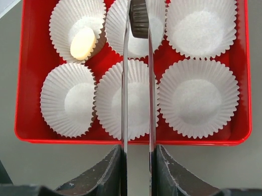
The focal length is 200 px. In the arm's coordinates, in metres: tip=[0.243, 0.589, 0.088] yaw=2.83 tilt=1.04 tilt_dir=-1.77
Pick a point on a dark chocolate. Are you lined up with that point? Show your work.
Dark chocolate: pixel (138, 21)
Where the gripper would land, going straight down: (149, 150)
Offset right in the image ≈ 0.000 m
Offset up in the image ≈ 0.098 m
Image right, in the arm's axes = (cos(yaw), sin(yaw)) = (cos(2.83), sin(2.83)) = (-0.952, 0.307)
Image up, in the arm's axes = (-sin(yaw), cos(yaw)) = (-0.307, -0.952)
Move = offset right × image right + offset up × image up = 0.000 × (-0.952, 0.307) + 0.098 × (-0.307, -0.952) = (-0.030, -0.093) m
Target = tip + move = (0.243, 0.589) + (-0.030, -0.093) = (0.213, 0.496) m
Length of the move = √((-0.030)² + (-0.093)²) = 0.098 m
Lined up (within 0.02 m)? 0.098 ≥ 0.02, so no
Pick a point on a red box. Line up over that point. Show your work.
Red box: pixel (26, 107)
Where the gripper would land, going straight down: (149, 150)
Offset right in the image ≈ -0.113 m
Offset up in the image ≈ 0.038 m
Image right, in the arm's axes = (cos(yaw), sin(yaw)) = (cos(2.83), sin(2.83)) = (-0.952, 0.307)
Image up, in the arm's axes = (-sin(yaw), cos(yaw)) = (-0.307, -0.952)
Move = offset right × image right + offset up × image up = -0.113 × (-0.952, 0.307) + 0.038 × (-0.307, -0.952) = (0.096, -0.071) m
Target = tip + move = (0.243, 0.589) + (0.096, -0.071) = (0.339, 0.518) m
Length of the move = √(0.096² + (-0.071)²) = 0.119 m
Lined up to begin with (within 0.02 m)? 0.119 ≥ 0.02, so no
